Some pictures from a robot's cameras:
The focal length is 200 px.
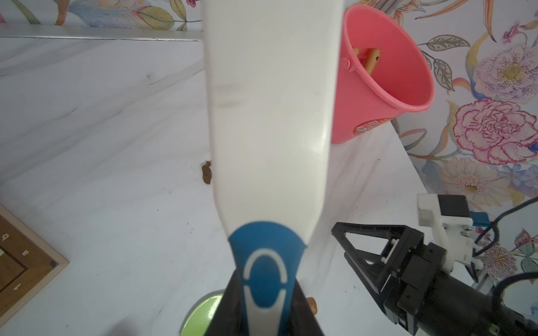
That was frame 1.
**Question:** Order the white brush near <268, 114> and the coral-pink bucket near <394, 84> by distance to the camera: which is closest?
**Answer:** white brush

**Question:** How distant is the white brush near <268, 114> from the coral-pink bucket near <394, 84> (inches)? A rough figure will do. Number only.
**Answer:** 19

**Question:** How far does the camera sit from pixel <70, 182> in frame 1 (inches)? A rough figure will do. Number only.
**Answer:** 10

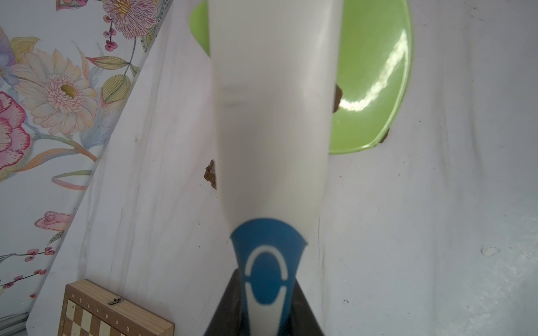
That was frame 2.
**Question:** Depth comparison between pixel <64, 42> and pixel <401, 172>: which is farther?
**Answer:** pixel <64, 42>

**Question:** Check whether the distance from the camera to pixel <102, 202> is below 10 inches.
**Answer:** nope

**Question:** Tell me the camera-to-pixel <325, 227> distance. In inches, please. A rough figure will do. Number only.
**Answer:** 8

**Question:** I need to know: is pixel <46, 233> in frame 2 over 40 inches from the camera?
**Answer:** nope

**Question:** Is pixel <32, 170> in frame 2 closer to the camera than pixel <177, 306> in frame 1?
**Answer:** nope

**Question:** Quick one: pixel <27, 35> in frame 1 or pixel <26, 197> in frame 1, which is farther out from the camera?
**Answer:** pixel <27, 35> in frame 1

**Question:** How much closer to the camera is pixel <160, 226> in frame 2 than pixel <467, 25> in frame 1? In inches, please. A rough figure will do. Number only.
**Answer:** 7

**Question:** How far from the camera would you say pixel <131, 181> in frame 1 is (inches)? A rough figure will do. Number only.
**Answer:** 12

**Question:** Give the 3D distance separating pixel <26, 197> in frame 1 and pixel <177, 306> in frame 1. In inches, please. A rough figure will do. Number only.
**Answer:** 9

